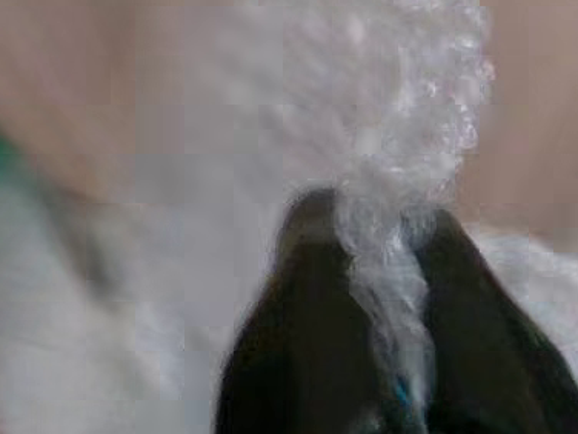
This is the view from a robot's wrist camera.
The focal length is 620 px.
<question>Please report how much more distance separates the camera from the point at (11,133) than from the point at (386,213). Round it.</question>
<answer>64 cm</answer>
<question>Please report how much more distance separates the camera from the point at (57,342) than from the point at (2,5). Round it.</question>
<answer>38 cm</answer>
<question>Please report how much more distance separates the camera from the point at (29,276) than from the point at (546,350). Round it.</question>
<answer>79 cm</answer>
<question>Tell me the distance from the viewpoint to the point at (82,208). Round it.</question>
<answer>88 cm</answer>
<question>The point at (11,133) to the point at (386,213), how far? Round it.</question>
<answer>73 cm</answer>
